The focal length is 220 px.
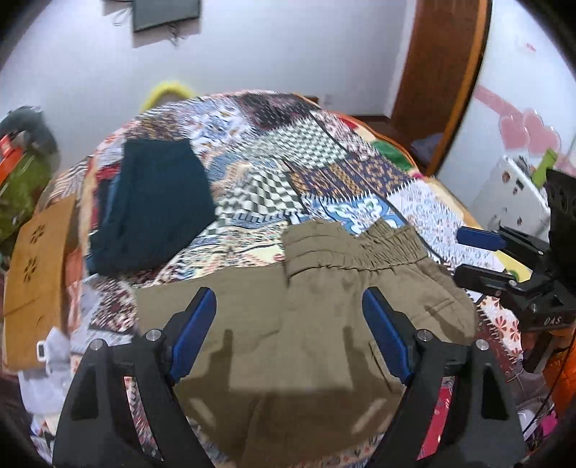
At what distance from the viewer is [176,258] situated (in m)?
0.304

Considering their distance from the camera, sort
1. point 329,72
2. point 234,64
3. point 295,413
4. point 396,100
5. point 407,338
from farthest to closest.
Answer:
point 396,100 > point 329,72 > point 234,64 > point 295,413 > point 407,338

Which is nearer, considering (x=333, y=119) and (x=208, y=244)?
(x=208, y=244)

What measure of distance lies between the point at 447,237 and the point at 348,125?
1.376 ft

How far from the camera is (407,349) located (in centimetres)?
6.3

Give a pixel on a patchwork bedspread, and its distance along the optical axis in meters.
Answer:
(288, 169), 0.408 meters

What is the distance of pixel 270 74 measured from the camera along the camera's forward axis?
1.262 m

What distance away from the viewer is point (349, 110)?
184.4 centimetres

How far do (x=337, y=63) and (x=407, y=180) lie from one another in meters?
1.598

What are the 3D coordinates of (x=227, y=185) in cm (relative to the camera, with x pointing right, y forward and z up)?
(-11.0, 37.8, 8.2)

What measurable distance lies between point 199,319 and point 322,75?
1893 millimetres

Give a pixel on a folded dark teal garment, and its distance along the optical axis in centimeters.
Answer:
[154,205], 34.6 centimeters

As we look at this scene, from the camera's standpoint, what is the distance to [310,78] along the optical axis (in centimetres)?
141.5

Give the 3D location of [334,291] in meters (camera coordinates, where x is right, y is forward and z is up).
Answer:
(0.038, 0.177, -0.049)

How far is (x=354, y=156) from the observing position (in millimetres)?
499

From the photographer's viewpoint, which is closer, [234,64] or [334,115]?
[334,115]

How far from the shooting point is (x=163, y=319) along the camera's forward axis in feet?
0.500

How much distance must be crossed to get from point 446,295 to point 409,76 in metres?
2.331

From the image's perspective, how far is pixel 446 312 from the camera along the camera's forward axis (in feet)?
0.546
